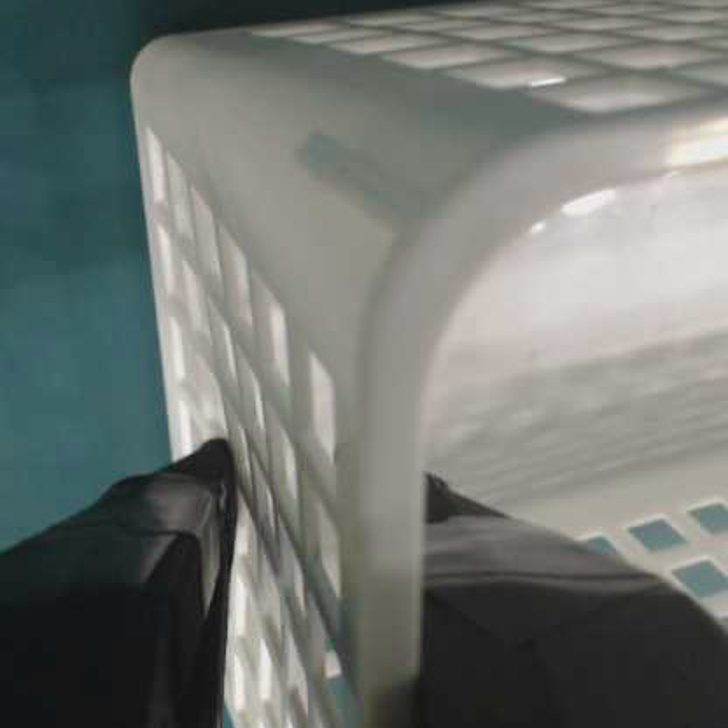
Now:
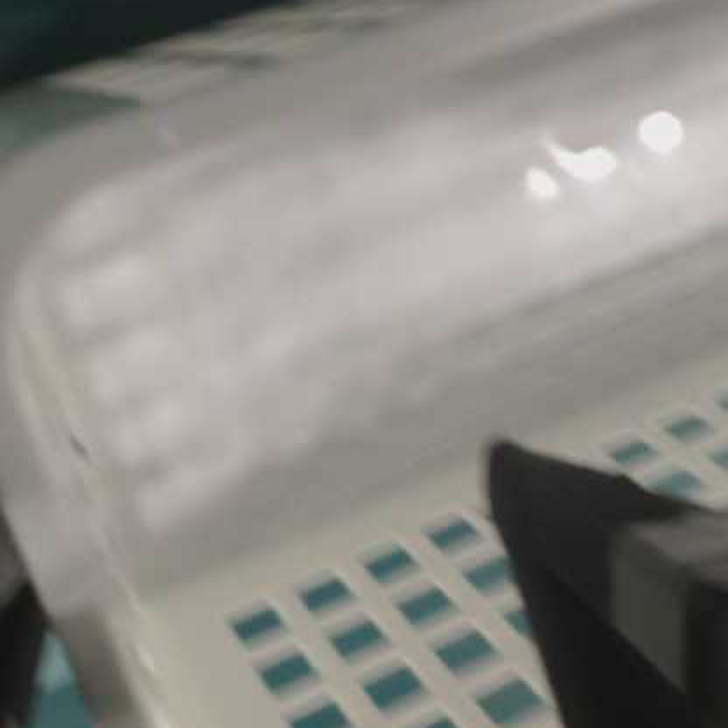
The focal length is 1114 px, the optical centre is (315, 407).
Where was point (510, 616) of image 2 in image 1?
hidden
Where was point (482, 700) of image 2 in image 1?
out of view
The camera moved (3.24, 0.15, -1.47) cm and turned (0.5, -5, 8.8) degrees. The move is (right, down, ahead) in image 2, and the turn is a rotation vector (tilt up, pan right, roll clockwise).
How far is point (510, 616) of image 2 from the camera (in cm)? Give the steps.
Same point in image 1: hidden, so can't triangulate
Depth ≈ 22.0 cm
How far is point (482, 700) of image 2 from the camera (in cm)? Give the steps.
Same point in image 1: out of view, so can't triangulate
Depth ≈ 20.5 cm
